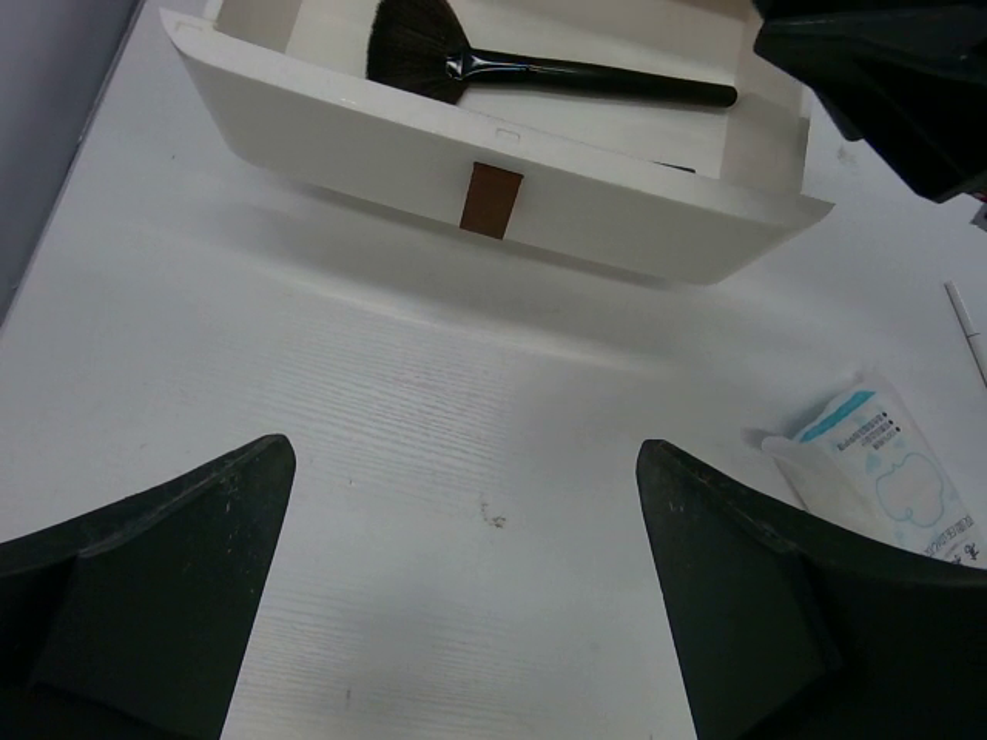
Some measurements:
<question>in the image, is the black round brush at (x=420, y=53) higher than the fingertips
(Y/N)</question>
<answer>Y</answer>
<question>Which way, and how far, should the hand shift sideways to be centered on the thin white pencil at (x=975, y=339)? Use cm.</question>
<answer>33.6cm right</answer>
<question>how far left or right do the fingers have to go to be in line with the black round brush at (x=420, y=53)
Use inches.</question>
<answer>1.1in left</answer>
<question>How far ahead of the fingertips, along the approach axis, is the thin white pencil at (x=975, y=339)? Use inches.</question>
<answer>About 7.8in</answer>
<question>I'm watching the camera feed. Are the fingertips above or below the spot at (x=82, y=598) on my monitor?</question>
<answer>Above</answer>
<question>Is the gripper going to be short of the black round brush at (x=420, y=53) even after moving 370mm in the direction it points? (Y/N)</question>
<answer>N</answer>
